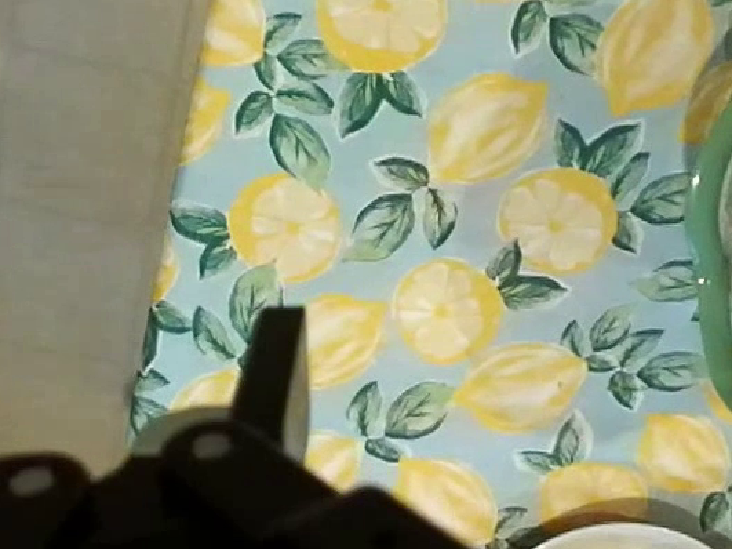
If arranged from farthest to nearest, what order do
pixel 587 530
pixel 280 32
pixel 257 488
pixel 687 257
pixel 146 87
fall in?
pixel 146 87
pixel 587 530
pixel 687 257
pixel 280 32
pixel 257 488

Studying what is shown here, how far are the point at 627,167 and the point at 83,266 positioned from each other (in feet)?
3.57

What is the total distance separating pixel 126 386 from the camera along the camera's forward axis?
5.400 feet

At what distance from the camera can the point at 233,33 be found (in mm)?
624

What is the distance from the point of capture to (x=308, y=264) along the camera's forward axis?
27.04 inches

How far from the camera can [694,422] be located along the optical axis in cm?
74.6

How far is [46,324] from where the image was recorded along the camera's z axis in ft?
5.28

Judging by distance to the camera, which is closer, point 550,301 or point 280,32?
point 280,32

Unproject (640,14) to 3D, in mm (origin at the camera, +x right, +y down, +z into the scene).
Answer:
(171, -162, 618)

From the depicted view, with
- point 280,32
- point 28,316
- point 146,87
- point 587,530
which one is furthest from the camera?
point 28,316

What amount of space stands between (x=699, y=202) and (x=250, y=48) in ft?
0.95

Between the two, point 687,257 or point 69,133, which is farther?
point 69,133

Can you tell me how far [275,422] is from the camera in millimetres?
127

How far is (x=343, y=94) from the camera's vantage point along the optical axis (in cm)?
63.9

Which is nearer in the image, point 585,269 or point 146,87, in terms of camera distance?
point 585,269

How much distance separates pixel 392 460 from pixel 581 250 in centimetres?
20.6

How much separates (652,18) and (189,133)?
302 mm

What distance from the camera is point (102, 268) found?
5.132ft

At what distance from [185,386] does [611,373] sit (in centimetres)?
30.3

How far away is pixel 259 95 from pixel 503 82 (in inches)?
6.13

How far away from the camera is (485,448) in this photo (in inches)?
29.24

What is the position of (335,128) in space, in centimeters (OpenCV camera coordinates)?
(-2.0, -9.4, 64.9)

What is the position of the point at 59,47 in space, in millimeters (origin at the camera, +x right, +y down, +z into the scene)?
(-432, -322, 1425)
